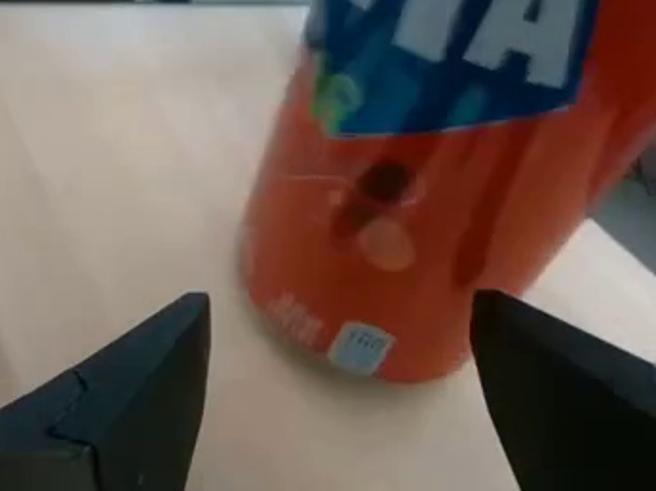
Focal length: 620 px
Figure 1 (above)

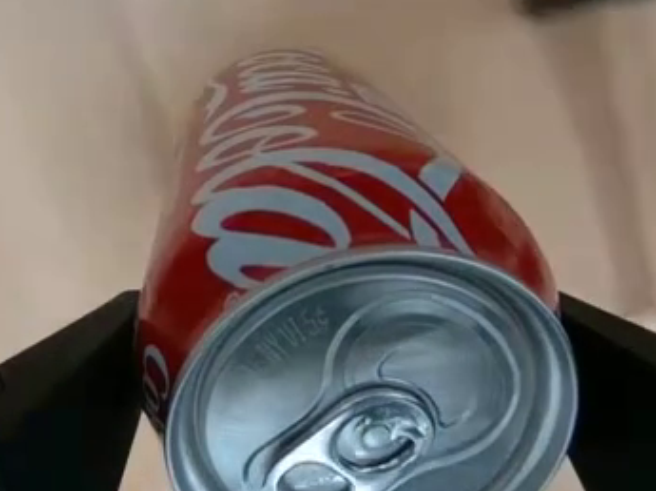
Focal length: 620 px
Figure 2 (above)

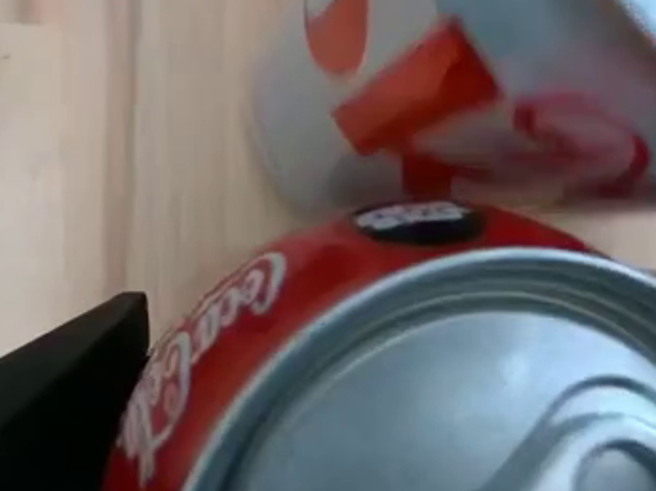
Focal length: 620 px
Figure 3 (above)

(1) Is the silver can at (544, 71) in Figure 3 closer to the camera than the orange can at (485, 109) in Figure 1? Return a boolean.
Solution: True
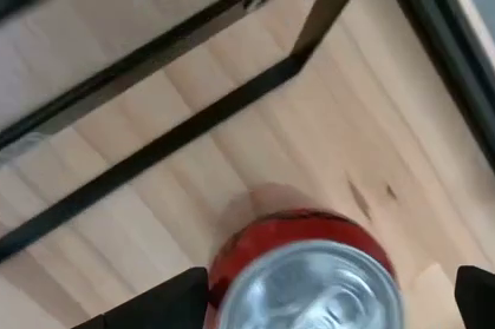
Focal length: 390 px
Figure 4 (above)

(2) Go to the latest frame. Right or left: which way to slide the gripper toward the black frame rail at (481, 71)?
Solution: right
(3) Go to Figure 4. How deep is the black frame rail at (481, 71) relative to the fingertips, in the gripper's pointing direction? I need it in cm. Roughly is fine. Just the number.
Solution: 14
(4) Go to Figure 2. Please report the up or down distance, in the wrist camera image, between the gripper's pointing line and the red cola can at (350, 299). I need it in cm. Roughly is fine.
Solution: up 2
